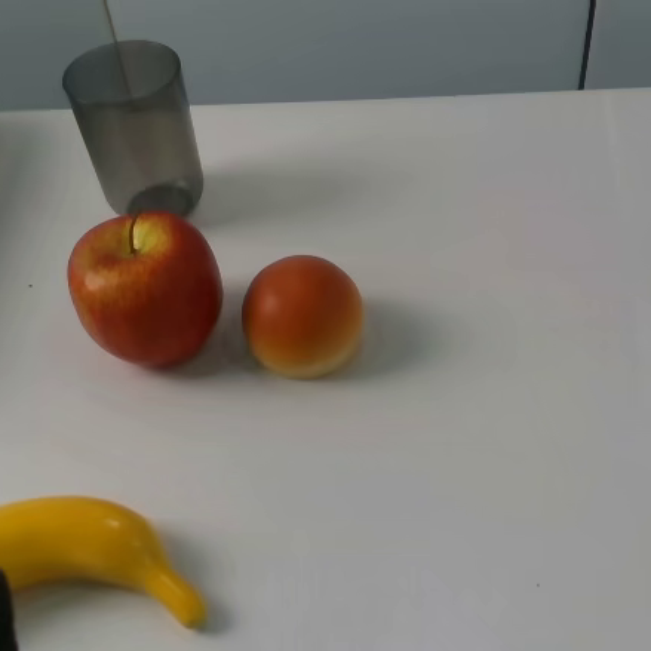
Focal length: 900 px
> Need the closer of the yellow banana at (40, 550) and the small orange-red peach at (303, 315) to the camera.
The yellow banana
> closest to cam between the grey tumbler at (135, 125) and the red apple at (146, 289)?
The red apple
> Distance from the red apple at (146, 289) to the yellow banana at (40, 550)?
0.136 m
> width check, the small orange-red peach at (303, 315) vs 0.043 m: is it wider
Yep
